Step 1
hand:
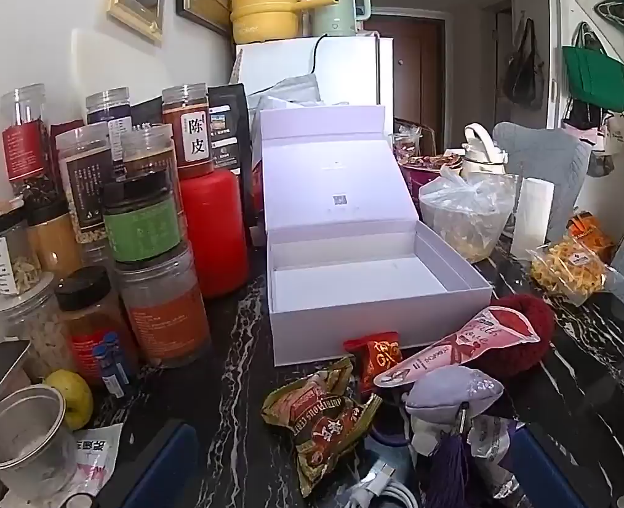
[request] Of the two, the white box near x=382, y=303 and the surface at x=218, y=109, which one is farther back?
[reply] My answer is the surface at x=218, y=109.
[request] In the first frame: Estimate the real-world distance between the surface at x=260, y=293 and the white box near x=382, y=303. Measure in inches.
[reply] Looks like 7.9 inches.
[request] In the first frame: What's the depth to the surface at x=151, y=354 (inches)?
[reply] Approximately 13.7 inches.
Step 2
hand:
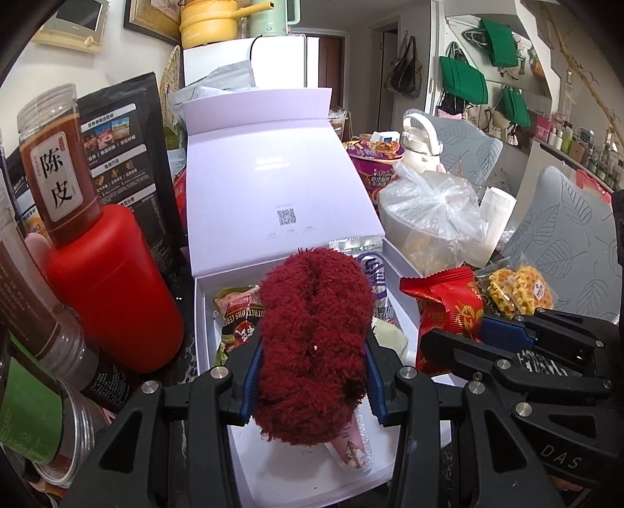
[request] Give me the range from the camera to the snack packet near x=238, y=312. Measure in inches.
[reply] Somewhere near 7.5 inches.
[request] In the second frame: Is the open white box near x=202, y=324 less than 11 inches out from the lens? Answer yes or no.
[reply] yes
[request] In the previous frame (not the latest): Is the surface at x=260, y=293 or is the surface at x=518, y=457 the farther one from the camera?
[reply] It would be the surface at x=260, y=293.
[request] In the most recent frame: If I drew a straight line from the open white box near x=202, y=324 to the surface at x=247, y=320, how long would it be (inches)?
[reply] Somewhere around 2.0 inches.
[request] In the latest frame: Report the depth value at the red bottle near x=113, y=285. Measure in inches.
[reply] Somewhere near 5.3 inches.
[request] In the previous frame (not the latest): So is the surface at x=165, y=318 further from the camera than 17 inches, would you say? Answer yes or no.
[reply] no
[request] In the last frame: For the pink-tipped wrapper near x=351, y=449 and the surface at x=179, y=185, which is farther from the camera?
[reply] The surface at x=179, y=185 is more distant.
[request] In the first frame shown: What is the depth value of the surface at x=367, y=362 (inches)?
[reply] About 12.2 inches from the camera.
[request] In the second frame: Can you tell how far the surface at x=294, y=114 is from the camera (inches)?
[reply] Roughly 12.6 inches from the viewpoint.
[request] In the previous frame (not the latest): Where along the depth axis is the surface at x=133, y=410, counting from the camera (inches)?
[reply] It's roughly 11.8 inches from the lens.
